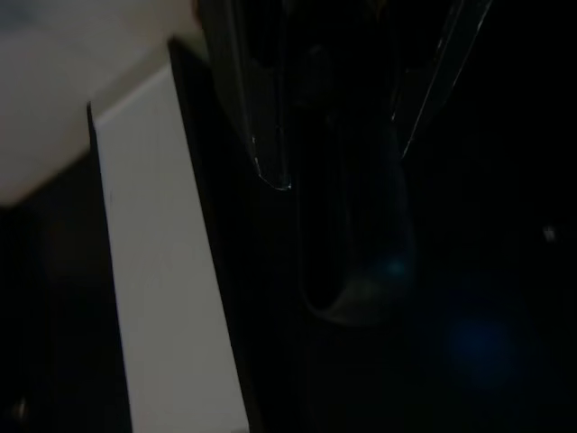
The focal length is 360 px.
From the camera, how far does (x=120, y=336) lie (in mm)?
853

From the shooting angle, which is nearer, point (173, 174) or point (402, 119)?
point (402, 119)

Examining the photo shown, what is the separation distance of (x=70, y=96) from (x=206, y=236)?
59.0 cm

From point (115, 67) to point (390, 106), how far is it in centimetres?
106.5

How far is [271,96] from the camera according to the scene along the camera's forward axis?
0.066 meters

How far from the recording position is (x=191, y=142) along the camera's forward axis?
832 millimetres

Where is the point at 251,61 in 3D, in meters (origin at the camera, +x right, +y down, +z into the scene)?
(-0.007, -0.029, 0.063)

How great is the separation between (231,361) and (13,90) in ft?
2.837

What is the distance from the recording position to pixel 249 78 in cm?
6.4

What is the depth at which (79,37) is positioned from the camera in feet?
2.762

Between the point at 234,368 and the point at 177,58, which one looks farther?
the point at 177,58

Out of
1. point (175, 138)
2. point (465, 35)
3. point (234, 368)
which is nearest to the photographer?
point (465, 35)

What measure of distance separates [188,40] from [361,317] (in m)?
1.043

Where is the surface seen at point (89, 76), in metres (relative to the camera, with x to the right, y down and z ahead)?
(-0.525, -0.387, 0.930)

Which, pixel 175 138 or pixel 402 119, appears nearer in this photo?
pixel 402 119

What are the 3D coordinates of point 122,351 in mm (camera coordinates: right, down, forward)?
(-398, 309, 845)

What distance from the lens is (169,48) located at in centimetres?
90.5

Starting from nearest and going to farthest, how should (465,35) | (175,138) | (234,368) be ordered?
(465,35) → (234,368) → (175,138)

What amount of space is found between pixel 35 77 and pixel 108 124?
194 millimetres

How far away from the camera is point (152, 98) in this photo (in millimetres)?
911

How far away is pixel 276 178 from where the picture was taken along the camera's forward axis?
0.086 meters

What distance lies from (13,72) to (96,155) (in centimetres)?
25.7

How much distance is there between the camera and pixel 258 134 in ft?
0.235
